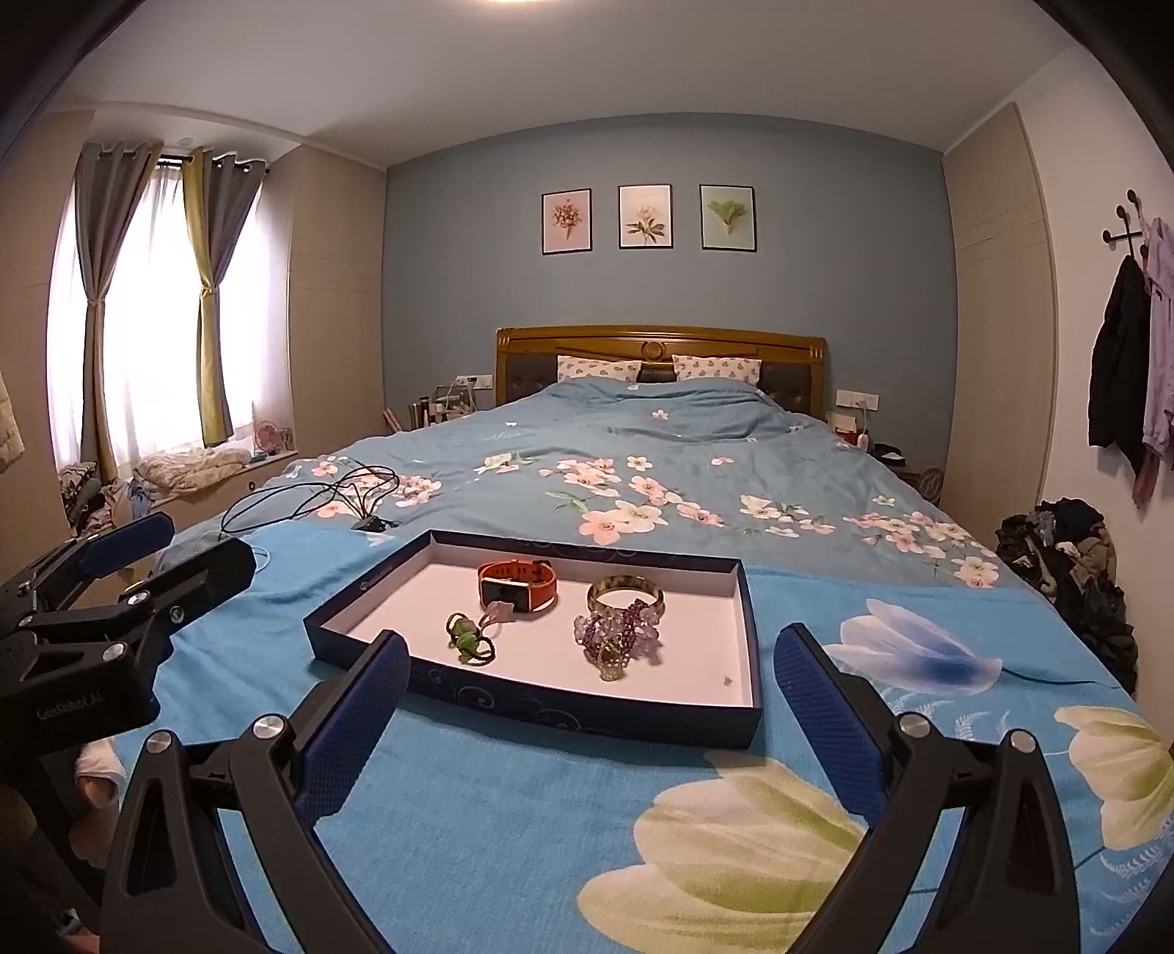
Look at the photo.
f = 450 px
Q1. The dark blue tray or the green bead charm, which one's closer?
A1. That's the dark blue tray.

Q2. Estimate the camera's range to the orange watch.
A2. 13.4 inches, roughly.

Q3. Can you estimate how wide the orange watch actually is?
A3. Maybe 2.5 inches.

